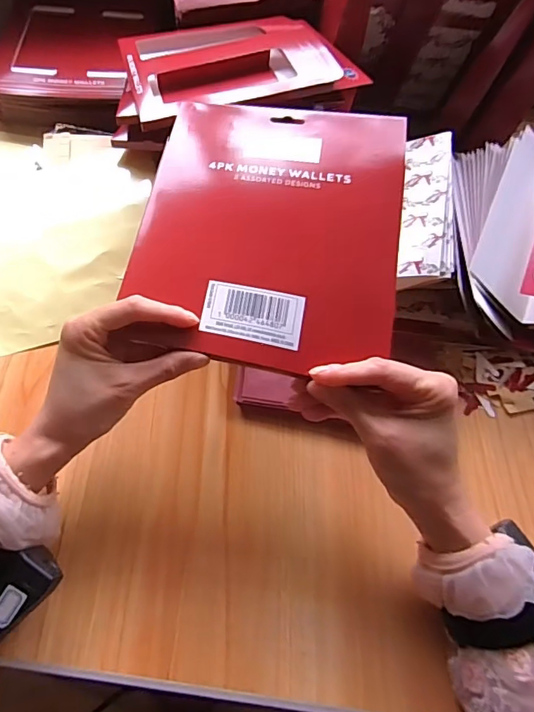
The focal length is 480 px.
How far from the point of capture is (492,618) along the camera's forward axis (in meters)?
0.340

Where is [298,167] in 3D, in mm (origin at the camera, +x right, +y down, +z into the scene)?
(23, -154, 385)

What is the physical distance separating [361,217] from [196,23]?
40.6 cm

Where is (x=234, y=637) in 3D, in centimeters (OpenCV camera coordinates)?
(-2.7, 19.7, 35.9)

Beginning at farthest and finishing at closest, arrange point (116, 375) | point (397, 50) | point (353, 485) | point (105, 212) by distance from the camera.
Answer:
point (397, 50), point (105, 212), point (353, 485), point (116, 375)

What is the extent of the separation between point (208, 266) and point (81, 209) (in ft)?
0.730

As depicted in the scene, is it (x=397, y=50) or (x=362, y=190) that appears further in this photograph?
(x=397, y=50)

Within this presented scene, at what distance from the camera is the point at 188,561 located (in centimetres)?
37.5

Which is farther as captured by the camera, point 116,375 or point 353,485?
point 353,485

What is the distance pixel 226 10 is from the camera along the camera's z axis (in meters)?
0.569

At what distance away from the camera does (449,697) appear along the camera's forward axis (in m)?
0.374

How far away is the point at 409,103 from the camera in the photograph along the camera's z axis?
65.7cm

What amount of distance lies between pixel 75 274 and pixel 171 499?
23.4 cm

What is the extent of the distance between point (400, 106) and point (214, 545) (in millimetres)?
604

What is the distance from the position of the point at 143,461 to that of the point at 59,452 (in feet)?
0.322

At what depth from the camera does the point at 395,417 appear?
0.339m

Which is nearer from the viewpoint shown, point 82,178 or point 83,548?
point 83,548

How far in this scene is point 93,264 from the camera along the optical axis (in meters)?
0.456

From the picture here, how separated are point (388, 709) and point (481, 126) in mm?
610

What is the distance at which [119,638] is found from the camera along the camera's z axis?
0.341 metres

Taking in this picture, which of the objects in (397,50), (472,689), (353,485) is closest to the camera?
(472,689)

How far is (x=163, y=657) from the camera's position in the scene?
0.343 meters

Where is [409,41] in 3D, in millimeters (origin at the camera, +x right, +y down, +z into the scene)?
(169, -387, 590)
